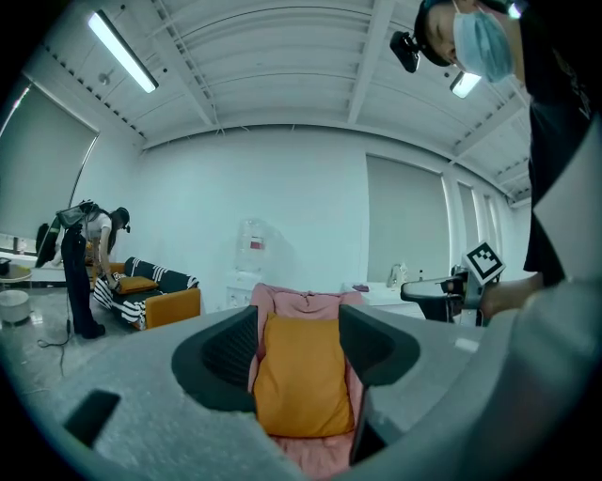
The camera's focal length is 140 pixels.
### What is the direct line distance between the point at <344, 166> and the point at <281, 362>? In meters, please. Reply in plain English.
Best guess: 1.9 meters.

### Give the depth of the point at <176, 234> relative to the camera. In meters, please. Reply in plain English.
That's 1.5 meters.

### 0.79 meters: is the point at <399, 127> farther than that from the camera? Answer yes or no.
yes

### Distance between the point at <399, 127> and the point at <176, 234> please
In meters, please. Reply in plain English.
Around 3.4 meters, point to point.

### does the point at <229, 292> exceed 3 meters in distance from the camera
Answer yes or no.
no

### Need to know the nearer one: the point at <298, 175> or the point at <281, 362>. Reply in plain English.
That's the point at <281, 362>.

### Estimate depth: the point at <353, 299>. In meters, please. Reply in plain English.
Somewhere near 0.7 meters.

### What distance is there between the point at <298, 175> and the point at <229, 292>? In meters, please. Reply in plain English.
Just about 1.4 meters.

